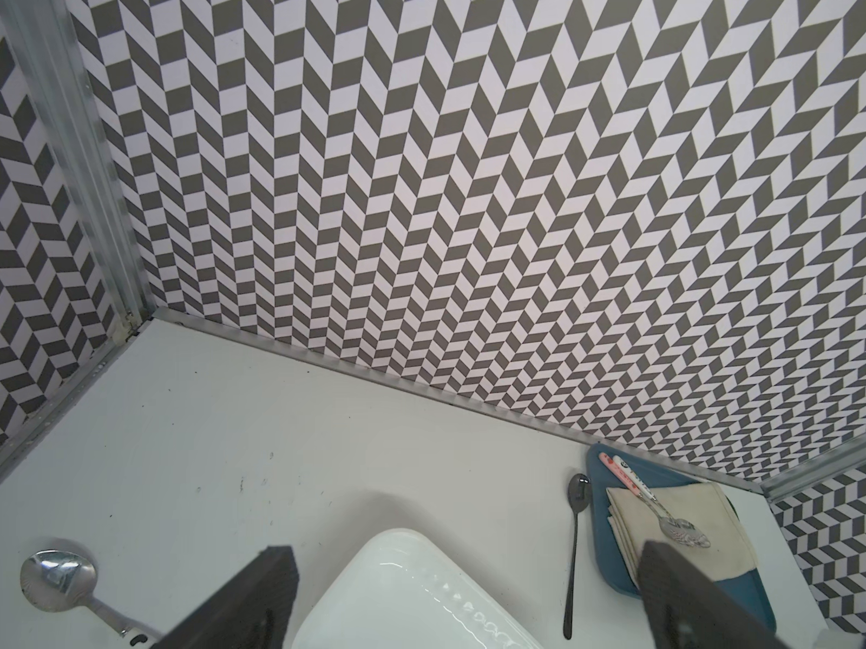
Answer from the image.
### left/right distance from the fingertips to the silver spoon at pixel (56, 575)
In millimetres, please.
left by 343 millimetres

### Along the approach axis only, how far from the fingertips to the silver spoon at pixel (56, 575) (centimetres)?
about 13.6 centimetres

